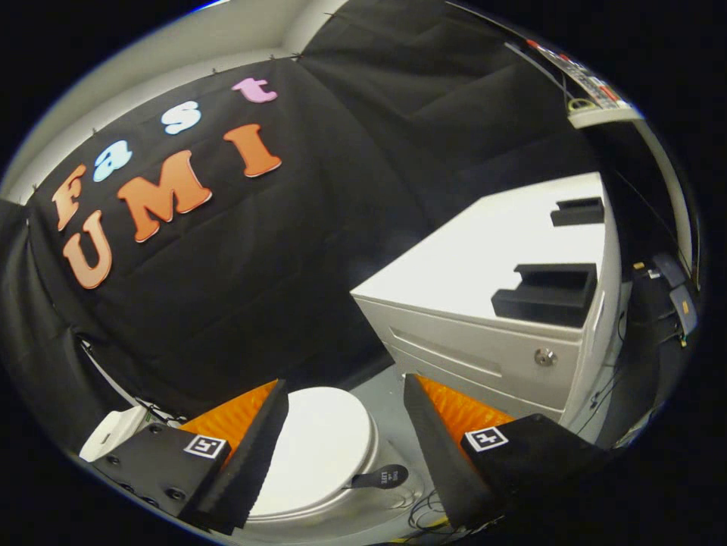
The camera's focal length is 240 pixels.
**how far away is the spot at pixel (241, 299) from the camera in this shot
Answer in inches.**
Roughly 38.1 in from the viewpoint.

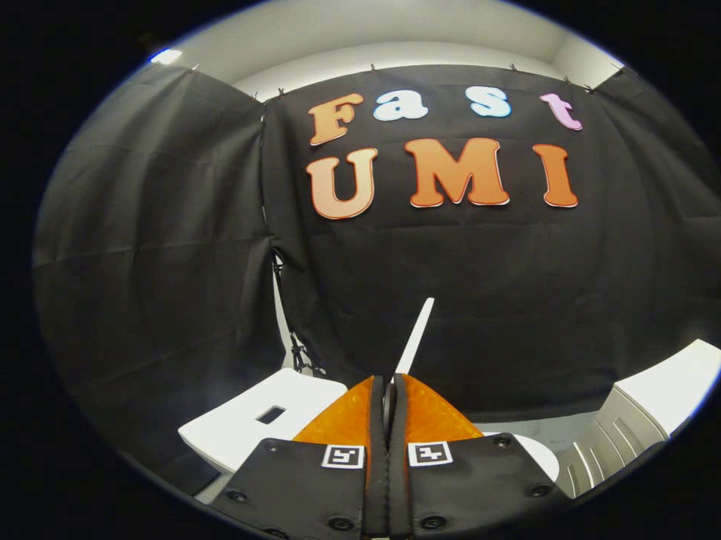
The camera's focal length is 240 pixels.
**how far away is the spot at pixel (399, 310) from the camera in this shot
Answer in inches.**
Roughly 43.0 in from the viewpoint.

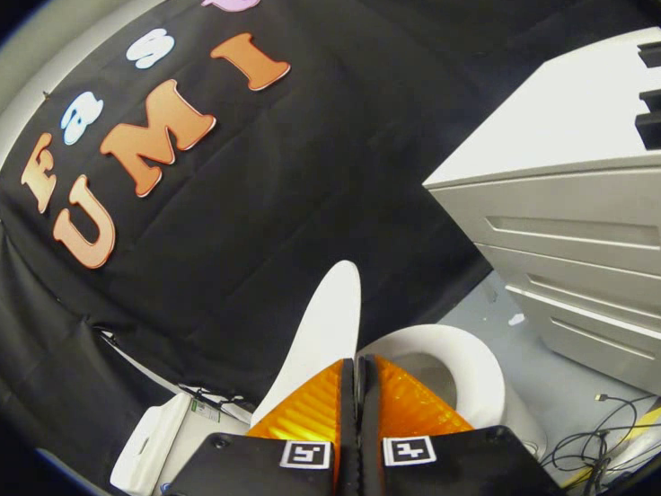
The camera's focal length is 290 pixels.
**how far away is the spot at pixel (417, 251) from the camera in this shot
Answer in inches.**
Roughly 45.3 in from the viewpoint.

